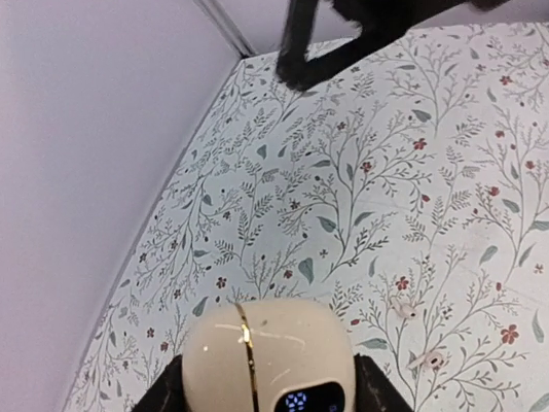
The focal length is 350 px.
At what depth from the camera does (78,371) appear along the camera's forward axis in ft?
1.686

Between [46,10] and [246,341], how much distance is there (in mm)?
629

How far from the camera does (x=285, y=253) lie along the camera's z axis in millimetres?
432

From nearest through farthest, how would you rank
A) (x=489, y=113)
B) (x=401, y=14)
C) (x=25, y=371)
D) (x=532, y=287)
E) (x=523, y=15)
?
(x=401, y=14), (x=532, y=287), (x=489, y=113), (x=523, y=15), (x=25, y=371)

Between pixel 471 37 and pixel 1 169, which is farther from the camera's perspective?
pixel 471 37

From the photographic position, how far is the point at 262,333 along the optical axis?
74mm

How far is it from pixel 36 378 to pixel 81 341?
4.52 inches

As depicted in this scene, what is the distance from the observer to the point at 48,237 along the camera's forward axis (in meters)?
0.495

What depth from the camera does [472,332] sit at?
276 millimetres

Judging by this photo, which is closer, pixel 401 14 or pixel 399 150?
pixel 401 14

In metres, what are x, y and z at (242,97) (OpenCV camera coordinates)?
(-0.064, -0.216, 0.674)

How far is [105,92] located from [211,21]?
1.057 ft

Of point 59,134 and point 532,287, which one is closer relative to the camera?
point 532,287

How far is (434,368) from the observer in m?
0.278

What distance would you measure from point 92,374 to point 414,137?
620 millimetres

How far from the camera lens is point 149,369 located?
0.442 meters

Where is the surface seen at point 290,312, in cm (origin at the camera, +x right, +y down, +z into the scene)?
(0.4, 2.5, 8.0)

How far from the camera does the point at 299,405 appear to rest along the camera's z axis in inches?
2.80

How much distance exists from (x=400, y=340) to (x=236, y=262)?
0.780 ft

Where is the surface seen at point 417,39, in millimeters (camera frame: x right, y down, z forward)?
(240, -275, 506)

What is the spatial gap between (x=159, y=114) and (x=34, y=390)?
57.8 centimetres

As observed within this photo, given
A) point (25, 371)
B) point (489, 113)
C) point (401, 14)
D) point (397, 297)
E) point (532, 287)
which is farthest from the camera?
point (25, 371)

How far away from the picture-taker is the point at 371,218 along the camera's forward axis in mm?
394
